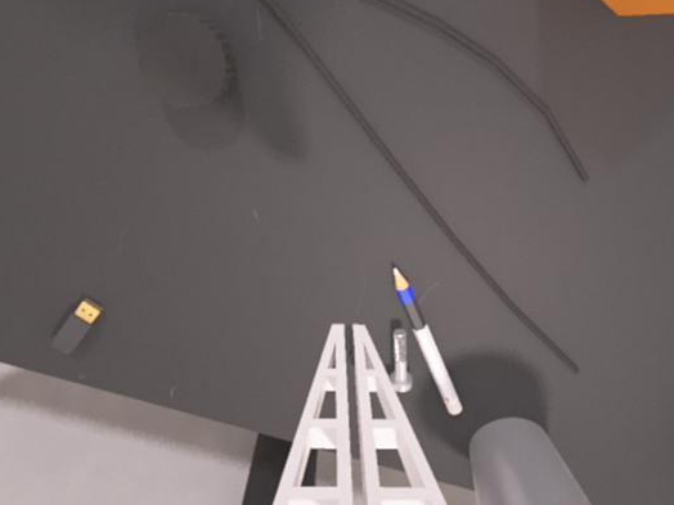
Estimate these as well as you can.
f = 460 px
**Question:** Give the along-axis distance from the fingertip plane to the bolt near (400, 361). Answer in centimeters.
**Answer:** 7.9

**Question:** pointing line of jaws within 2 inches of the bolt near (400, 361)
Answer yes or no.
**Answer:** No.

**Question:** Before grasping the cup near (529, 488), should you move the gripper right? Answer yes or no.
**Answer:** Yes.

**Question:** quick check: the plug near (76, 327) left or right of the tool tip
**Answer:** left

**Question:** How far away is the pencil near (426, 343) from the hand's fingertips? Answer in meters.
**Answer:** 0.121

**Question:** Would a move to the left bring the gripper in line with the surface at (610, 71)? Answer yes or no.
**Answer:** No.

